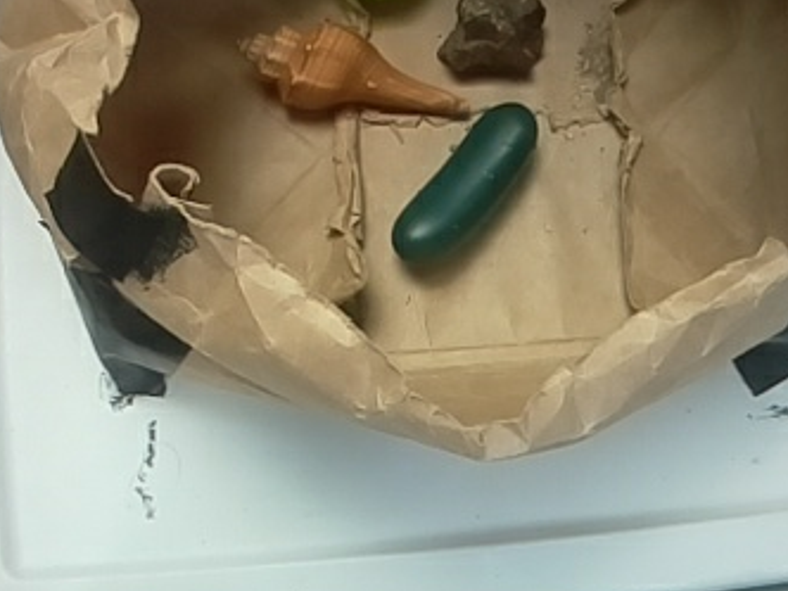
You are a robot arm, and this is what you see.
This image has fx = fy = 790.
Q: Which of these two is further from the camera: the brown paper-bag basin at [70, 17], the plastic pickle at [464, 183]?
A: plastic pickle
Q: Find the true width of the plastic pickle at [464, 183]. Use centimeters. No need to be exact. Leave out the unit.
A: 3
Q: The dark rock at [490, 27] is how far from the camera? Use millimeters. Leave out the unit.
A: 278
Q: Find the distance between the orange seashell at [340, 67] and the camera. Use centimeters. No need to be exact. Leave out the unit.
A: 28
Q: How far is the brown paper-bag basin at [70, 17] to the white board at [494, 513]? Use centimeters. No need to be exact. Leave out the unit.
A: 20
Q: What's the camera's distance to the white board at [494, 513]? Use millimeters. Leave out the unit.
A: 285
